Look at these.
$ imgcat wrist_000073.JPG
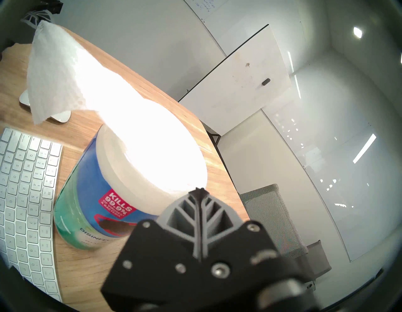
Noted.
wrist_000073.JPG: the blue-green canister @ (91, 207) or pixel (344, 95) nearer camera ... The blue-green canister @ (91, 207)
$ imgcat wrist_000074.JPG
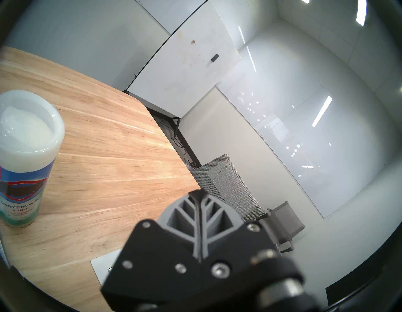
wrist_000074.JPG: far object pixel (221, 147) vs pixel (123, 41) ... Pixel (221, 147)
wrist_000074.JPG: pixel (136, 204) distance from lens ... 436mm
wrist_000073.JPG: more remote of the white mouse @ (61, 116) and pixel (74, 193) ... The white mouse @ (61, 116)
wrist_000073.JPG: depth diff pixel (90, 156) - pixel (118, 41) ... -1348mm
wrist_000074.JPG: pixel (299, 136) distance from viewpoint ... 2132mm
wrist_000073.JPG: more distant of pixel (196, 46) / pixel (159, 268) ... Pixel (196, 46)
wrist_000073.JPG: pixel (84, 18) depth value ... 1113mm
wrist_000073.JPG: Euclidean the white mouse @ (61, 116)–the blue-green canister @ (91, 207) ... 262mm
